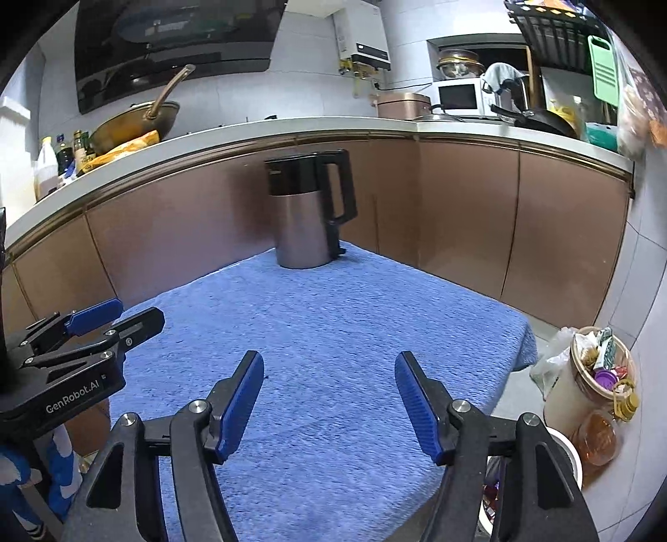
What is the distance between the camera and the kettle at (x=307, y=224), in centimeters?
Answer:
50.7 centimeters
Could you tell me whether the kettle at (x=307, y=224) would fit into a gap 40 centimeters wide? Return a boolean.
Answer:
true
